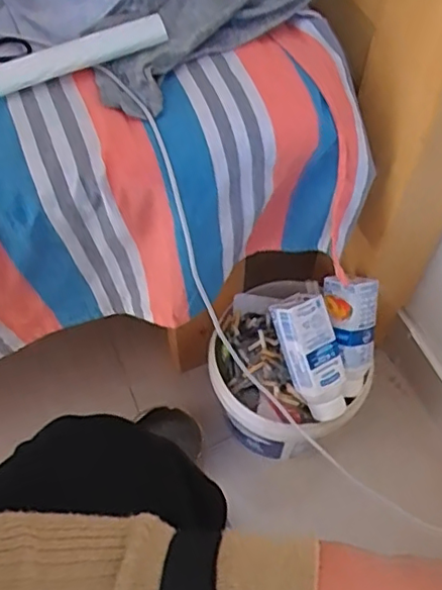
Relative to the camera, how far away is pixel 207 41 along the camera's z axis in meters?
0.547

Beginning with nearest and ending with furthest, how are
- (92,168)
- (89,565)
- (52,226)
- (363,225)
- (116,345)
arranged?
(89,565)
(92,168)
(52,226)
(363,225)
(116,345)

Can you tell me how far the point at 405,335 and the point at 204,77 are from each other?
1.630 feet

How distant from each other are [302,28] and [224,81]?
0.095 metres

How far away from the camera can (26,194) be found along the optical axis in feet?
1.603

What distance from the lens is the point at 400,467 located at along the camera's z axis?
2.794 feet

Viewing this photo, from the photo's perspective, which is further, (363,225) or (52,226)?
(363,225)

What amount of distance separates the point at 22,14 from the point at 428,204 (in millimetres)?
433

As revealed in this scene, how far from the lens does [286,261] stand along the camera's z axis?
0.800 metres

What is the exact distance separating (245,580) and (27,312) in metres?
0.387

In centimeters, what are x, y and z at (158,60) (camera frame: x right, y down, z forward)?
(-5.1, -19.2, 50.8)

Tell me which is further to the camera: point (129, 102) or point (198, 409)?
point (198, 409)

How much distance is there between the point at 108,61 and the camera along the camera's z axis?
543 millimetres

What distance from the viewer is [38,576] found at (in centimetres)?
28.1

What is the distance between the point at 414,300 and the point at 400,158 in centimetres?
29.7

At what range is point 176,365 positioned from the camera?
3.003 ft

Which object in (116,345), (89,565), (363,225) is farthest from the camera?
(116,345)

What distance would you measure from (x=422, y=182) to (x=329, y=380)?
22.9 centimetres

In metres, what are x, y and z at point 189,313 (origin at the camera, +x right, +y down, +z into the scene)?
(-0.031, 0.018, 0.625)

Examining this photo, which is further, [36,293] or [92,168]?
[36,293]

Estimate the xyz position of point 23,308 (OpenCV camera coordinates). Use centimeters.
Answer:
(-17.9, 1.2, 58.2)

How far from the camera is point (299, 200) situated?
62.4 centimetres

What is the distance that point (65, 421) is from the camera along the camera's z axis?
410 mm
